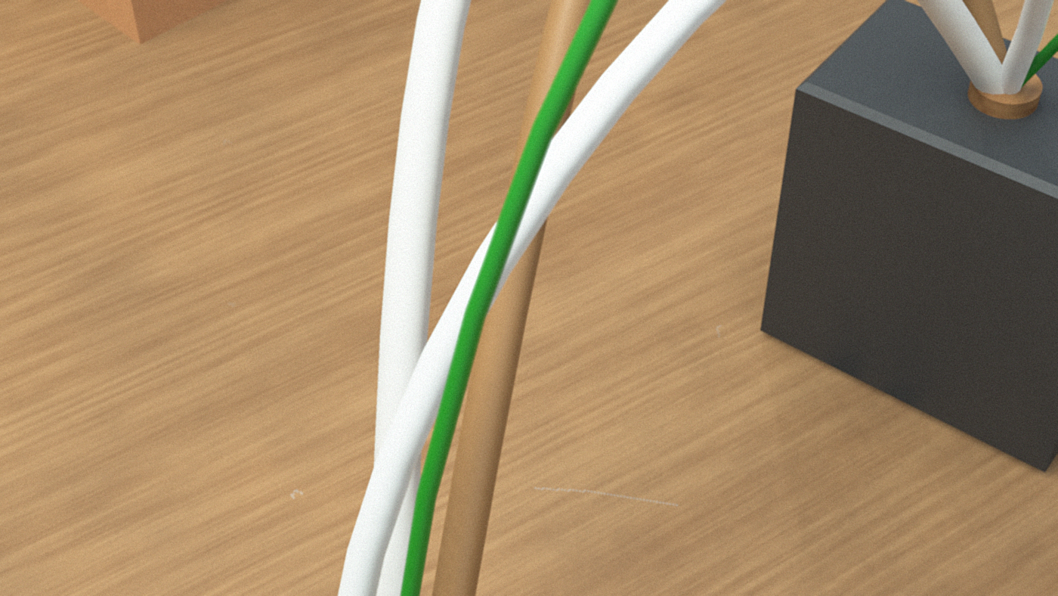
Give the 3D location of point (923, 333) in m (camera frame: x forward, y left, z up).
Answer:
(0.456, -0.113, -0.010)

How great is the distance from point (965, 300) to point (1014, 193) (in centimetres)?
4.2

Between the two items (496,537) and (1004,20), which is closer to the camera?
(496,537)

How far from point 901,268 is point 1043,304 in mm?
41

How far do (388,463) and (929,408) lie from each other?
0.817 ft

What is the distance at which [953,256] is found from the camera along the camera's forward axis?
1.419ft

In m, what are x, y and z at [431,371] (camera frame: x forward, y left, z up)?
(0.265, 0.016, -0.012)

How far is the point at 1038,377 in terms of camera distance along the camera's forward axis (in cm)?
43.9

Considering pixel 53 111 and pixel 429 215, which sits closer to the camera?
pixel 429 215

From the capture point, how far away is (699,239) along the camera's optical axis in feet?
1.746

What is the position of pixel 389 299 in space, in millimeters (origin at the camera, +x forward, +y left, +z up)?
(289, 25, 0)

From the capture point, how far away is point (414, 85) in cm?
28.4

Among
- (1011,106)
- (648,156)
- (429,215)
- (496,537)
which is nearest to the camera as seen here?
(429,215)

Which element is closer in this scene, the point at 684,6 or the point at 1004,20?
the point at 684,6

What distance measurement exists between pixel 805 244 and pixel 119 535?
0.213m

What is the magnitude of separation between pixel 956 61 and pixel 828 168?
45 millimetres

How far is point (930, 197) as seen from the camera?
16.75 inches

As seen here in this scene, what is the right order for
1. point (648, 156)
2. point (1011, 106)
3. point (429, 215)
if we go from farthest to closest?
1. point (648, 156)
2. point (1011, 106)
3. point (429, 215)

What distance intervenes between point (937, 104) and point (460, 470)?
19.6 cm

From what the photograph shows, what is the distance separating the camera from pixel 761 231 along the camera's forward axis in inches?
21.07

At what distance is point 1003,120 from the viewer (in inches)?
16.51

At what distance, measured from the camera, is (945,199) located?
16.65 inches

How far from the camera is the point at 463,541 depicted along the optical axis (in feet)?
0.977
